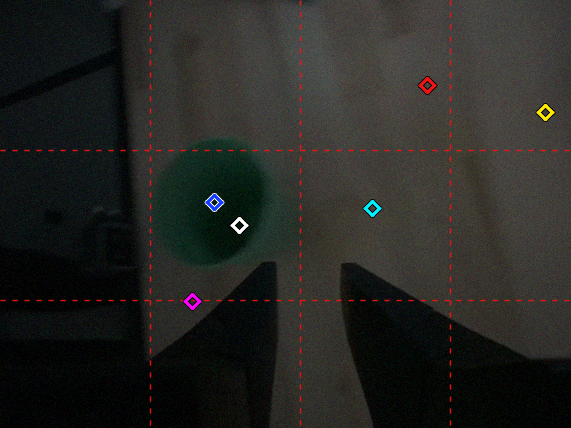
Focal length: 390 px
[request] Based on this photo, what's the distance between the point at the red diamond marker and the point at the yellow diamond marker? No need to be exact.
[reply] roughly 4 inches
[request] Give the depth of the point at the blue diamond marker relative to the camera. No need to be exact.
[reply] roughly 12 inches
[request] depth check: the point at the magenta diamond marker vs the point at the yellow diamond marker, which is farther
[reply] the point at the magenta diamond marker
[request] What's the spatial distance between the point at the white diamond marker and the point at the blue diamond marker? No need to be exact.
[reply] roughly 2 inches
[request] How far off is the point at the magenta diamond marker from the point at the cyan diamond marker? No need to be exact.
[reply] roughly 7 inches
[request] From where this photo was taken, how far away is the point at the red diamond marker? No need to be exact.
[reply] roughly 14 inches
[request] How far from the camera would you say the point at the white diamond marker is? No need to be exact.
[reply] roughly 14 inches
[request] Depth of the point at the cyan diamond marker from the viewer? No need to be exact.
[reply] roughly 13 inches
